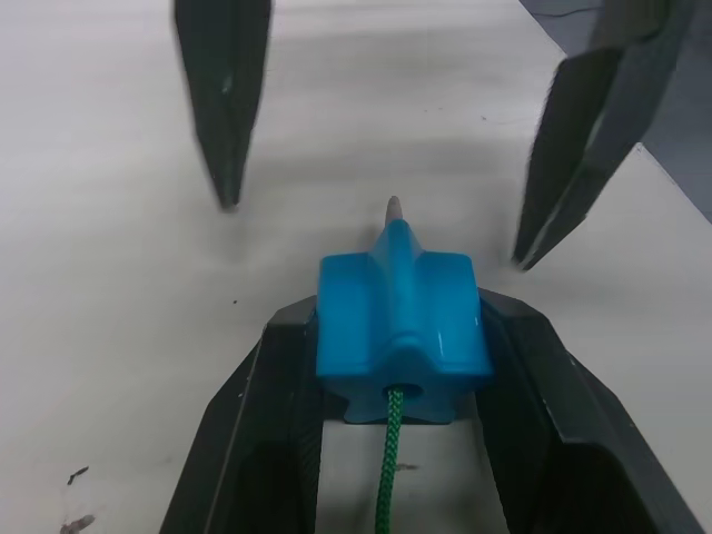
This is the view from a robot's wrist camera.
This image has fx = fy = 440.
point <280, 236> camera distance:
12.4 centimetres
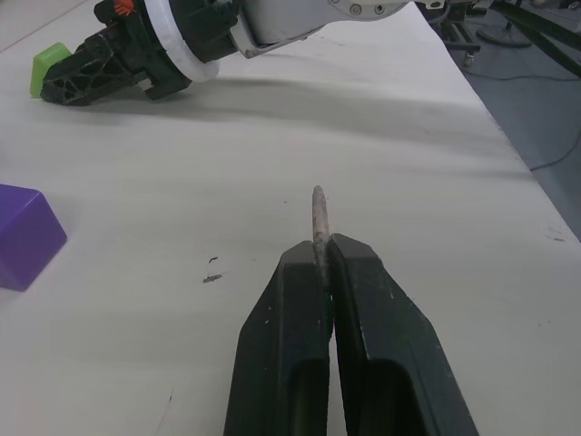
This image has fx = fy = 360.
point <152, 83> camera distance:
22.8 centimetres
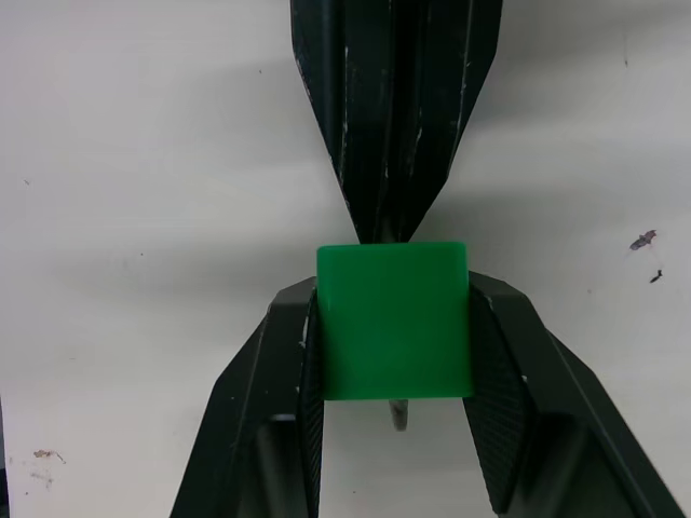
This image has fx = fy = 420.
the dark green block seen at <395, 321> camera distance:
7.8 centimetres
